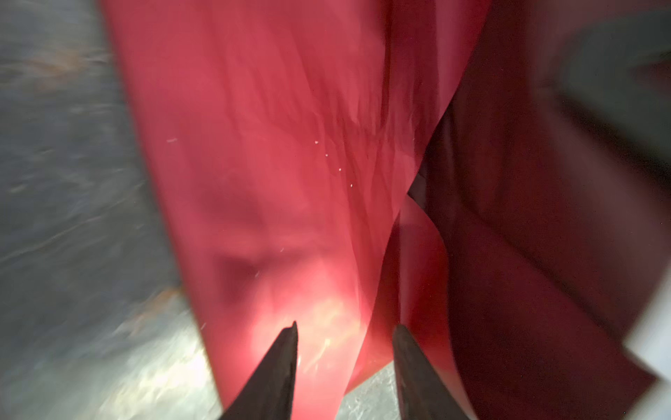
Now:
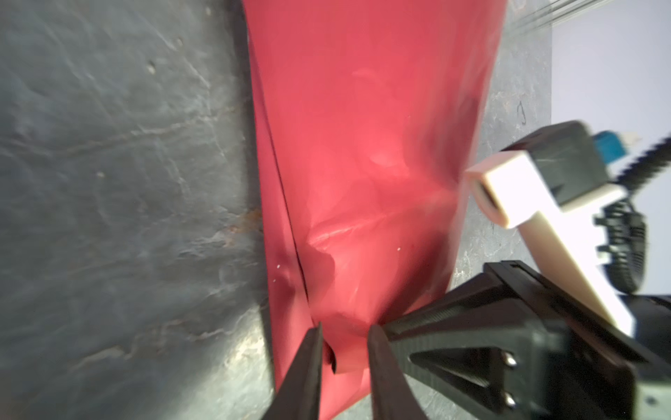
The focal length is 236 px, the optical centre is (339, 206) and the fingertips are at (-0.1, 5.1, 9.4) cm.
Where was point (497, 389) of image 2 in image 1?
out of view
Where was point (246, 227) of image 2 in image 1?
[154, 311]
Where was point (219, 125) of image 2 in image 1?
[109, 221]
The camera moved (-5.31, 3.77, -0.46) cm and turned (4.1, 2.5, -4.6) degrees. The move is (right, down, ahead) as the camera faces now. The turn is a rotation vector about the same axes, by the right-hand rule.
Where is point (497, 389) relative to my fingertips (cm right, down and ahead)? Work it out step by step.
Match in image 1: out of view, so can't triangulate
Depth ≈ 12.2 cm
Right of the camera ≈ 8.2 cm
Down from the camera ≈ 8.8 cm
Offset = (right, down, depth) - fingertips = (8.2, 8.8, 12.2) - (-0.1, 5.1, 9.4) = (8.3, 3.7, 2.8) cm
Is that point where the fingertips would close? no
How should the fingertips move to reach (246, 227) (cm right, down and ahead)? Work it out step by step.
Match in image 1: (154, 311)
Lens distortion: small
Without the rotation = (154, 311) rotated by (-4.1, -2.5, 4.6) degrees = (121, 319)
Shift in x = 121 - 246 = -125 px
Pixels from centre = 121 - 339 = -218 px
Depth = (focal length × move right - pixels from centre × move ahead) / shift = (236 × (-5.31) - (-218) × (-0.46)) / (-125) = (-1253.16 - 100.28) / (-125) = -1353.44 / (-125) = 10.8 cm
Right of the camera = (x - centre x) × depth / focal length = (246 - 339) × 10.8 / 236 = -4.3 cm
Down from the camera = (y - centre y) × depth / focal length = (227 - 206) × 10.8 / 236 = 1.0 cm
Offset = (right, down, depth) - fingertips = (-4.3, 1.0, 10.8) - (-0.1, 5.1, 9.4) = (-4.2, -4.1, 1.4) cm
Is that point where the fingertips would close? no
